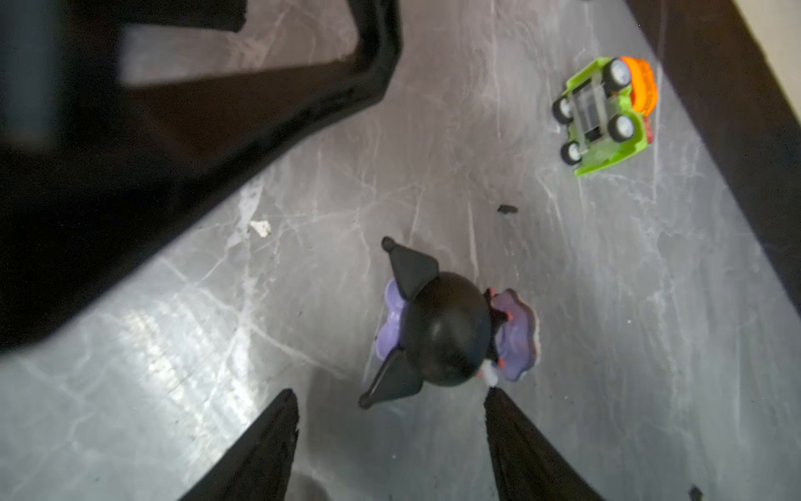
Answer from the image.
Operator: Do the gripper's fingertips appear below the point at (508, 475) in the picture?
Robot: no
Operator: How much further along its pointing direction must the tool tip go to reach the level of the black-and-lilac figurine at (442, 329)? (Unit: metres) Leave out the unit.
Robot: 0.010
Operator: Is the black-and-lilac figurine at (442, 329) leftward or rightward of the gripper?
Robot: right
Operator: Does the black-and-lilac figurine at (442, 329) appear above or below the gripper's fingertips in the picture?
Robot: above
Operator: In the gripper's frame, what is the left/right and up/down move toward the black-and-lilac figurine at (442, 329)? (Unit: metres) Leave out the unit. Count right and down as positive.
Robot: 0.018, -0.021
